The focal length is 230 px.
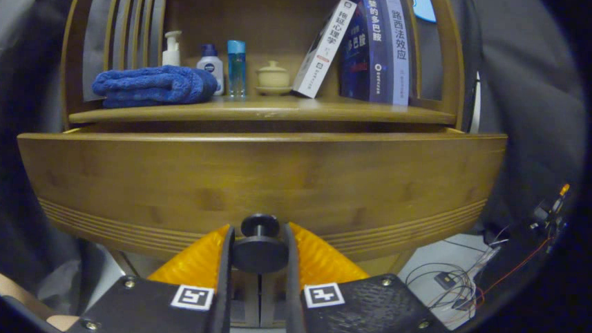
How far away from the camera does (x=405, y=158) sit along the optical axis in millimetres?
158

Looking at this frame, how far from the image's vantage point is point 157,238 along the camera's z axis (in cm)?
14.7

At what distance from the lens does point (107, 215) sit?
13.9 cm

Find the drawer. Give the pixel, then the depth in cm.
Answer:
(256, 182), 14.5 cm

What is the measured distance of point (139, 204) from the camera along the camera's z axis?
0.458 ft

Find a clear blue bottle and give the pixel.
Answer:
(236, 66)

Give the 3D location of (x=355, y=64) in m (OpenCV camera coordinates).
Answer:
(0.130, -0.232, 0.409)

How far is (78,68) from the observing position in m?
0.17

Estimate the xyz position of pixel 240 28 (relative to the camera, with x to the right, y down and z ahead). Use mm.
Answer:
(-128, -398, 459)

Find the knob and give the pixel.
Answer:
[259, 246]

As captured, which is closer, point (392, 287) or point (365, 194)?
point (392, 287)

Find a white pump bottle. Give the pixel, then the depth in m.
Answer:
(172, 48), 0.390 m

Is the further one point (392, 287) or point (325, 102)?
point (325, 102)

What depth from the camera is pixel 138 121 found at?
219 mm

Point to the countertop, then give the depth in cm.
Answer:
(262,112), 21.8 cm

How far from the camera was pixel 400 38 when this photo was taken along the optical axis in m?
0.30

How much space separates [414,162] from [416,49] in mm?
283

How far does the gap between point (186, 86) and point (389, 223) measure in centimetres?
28.5

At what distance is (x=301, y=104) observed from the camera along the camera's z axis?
27.5 cm

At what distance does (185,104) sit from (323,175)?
0.745ft

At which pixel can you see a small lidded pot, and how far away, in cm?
(273, 77), 42.8 cm

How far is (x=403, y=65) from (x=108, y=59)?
51.3 centimetres

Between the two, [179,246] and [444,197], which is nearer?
[179,246]
